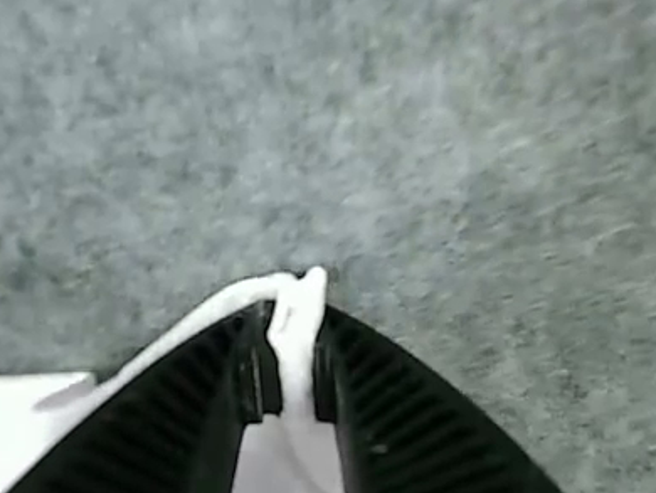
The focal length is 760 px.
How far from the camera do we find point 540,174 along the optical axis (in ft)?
0.385

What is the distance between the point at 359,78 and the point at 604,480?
0.291 feet

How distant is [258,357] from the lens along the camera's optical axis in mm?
118

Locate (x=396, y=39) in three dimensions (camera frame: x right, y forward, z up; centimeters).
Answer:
(1.0, 10.6, 2.9)

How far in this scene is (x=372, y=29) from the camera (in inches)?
4.15

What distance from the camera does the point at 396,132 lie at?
11.2 centimetres

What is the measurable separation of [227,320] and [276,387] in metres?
0.013

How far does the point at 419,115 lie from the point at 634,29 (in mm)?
34

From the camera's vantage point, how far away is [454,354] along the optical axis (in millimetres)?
129

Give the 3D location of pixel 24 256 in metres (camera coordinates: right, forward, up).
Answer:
(-0.044, 0.112, -0.001)

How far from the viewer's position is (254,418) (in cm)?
12.0

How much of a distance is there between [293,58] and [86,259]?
0.140ft

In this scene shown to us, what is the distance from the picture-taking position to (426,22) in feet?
0.348

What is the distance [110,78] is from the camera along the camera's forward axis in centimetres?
10.4

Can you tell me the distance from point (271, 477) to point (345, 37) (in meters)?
0.072

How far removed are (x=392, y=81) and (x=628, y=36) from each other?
0.115 ft

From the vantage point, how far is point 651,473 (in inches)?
5.70

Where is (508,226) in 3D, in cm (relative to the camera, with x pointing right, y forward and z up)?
(2.8, 12.0, 0.3)
